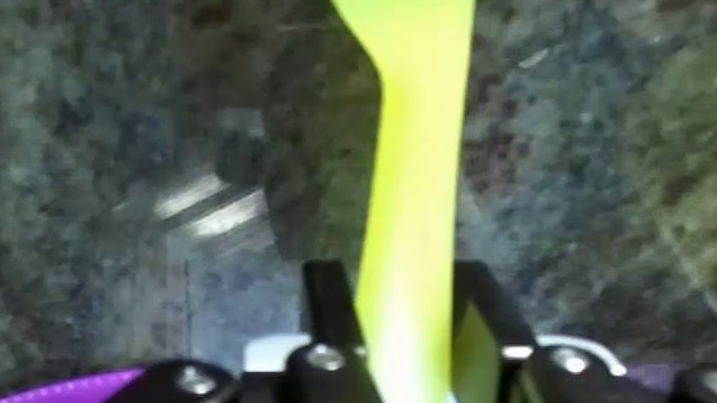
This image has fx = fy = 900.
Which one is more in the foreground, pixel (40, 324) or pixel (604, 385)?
Pixel (604, 385)
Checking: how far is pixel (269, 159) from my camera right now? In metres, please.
0.171 meters
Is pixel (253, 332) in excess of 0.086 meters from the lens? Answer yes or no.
Yes
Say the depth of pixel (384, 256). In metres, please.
0.180 meters
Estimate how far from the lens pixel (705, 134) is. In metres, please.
0.186 meters
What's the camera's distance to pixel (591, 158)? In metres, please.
0.184 meters
